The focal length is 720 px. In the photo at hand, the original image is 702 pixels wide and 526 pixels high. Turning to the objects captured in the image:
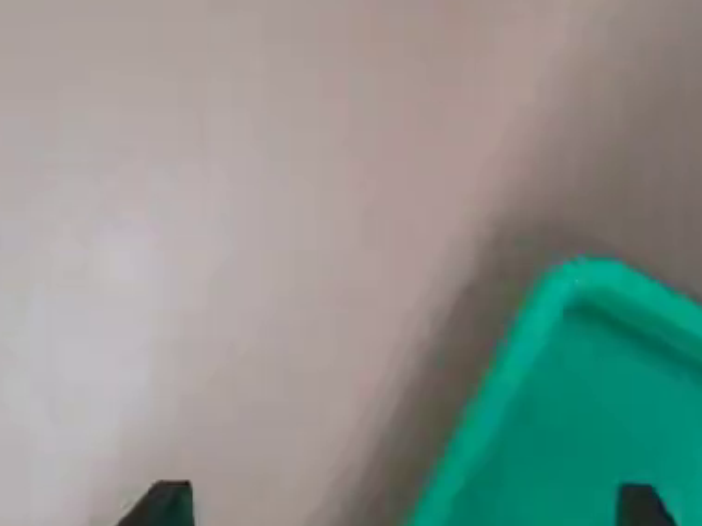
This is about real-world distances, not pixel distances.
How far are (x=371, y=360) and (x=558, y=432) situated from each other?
4.49 inches

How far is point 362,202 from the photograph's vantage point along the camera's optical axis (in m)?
0.393

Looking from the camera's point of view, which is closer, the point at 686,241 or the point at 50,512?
the point at 686,241

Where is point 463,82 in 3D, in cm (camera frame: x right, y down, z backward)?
(6.1, -9.8, -38.4)

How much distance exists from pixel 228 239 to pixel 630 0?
254mm

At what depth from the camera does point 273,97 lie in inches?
15.43

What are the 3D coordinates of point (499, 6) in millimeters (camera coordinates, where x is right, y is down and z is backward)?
(80, -138, -379)

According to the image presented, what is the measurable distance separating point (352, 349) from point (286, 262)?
60 millimetres

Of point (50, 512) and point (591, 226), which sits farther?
point (50, 512)

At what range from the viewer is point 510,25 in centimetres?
38.0

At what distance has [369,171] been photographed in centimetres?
39.2

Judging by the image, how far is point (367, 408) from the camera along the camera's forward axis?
40.3 cm

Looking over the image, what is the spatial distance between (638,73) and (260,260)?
0.756ft

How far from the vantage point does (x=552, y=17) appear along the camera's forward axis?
1.238 ft

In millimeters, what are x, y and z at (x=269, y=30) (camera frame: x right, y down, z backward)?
(-42, -123, -389)

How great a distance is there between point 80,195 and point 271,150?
4.09 inches

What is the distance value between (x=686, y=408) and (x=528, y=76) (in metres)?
0.208

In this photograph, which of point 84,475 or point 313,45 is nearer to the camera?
point 313,45

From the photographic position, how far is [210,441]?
41.0cm

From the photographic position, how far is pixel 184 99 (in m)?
0.396

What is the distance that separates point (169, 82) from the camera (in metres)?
0.395
